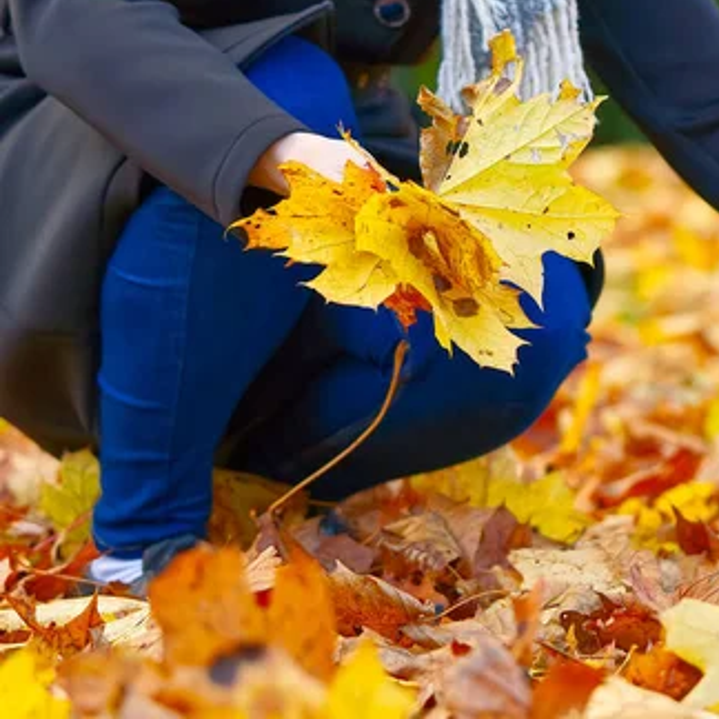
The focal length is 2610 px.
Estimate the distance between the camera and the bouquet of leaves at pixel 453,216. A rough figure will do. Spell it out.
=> one hundred seventy centimetres
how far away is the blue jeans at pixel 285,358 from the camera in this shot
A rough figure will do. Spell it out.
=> two hundred twelve centimetres
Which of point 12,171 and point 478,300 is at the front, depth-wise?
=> point 478,300
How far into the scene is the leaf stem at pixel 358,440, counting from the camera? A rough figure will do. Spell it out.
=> one hundred eighty-seven centimetres
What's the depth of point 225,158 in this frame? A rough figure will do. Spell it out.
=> one hundred seventy-seven centimetres
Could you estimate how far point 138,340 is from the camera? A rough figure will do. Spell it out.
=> one hundred ninety-four centimetres
